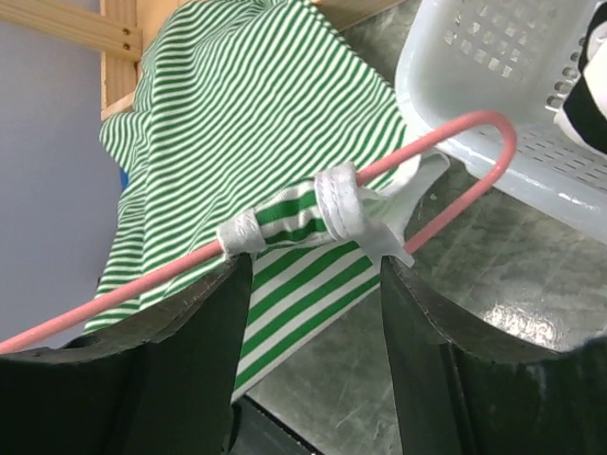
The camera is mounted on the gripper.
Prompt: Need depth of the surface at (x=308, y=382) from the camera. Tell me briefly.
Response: About 41.9cm.

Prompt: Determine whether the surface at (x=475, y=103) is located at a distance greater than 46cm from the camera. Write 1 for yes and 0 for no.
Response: 0

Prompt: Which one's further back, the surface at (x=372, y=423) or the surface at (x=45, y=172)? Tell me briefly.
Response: Farther: the surface at (x=45, y=172)

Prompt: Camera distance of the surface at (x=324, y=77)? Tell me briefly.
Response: Looks like 32.9cm.

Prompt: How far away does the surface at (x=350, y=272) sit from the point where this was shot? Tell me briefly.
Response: Roughly 16.6cm.

